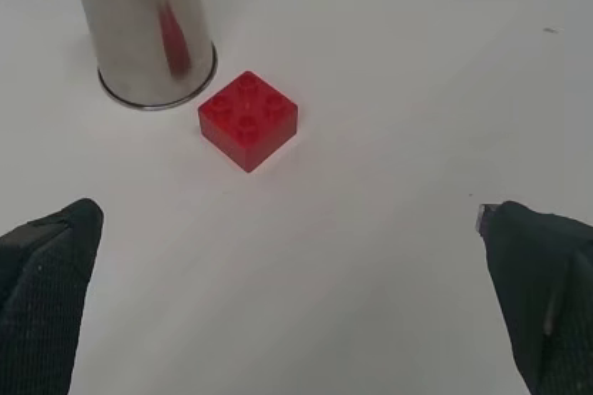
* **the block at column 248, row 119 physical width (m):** 0.037
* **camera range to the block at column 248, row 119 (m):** 0.238
